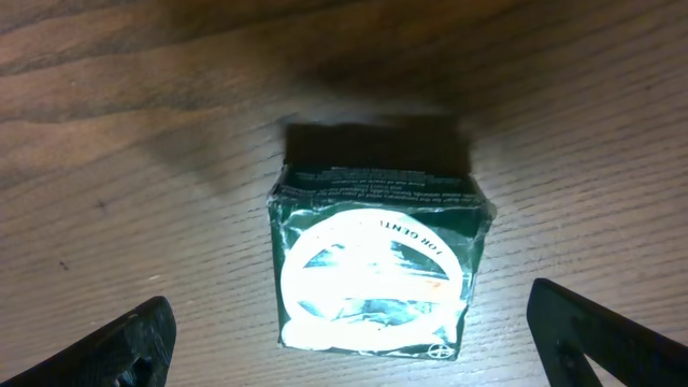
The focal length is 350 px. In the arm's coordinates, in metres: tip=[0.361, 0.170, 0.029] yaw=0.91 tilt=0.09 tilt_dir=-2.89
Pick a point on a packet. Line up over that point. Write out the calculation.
Packet: pixel (375, 263)
Going straight down, the gripper lands at: (343, 287)
Gap right in the picture ~ 0.009 m
Gap up in the picture ~ 0.010 m
Picture right, in the arm's axes = (cos(yaw), sin(yaw)) = (cos(0.91), sin(0.91)) = (0.614, 0.790)
Picture up, in the arm's axes = (-sin(yaw), cos(yaw)) = (-0.790, 0.614)
Move = gap right * picture right + gap up * picture up = 0.009 * (0.614, 0.790) + 0.010 * (-0.790, 0.614) = (-0.002, 0.013) m
New position = tip + move = (0.361, 0.170) + (-0.002, 0.013) = (0.359, 0.183) m
Length of the move = sqrt((-0.002)**2 + 0.013**2) = 0.013 m
Lined up before moving (within 0.02 m)? 0.013 < 0.02, so yes
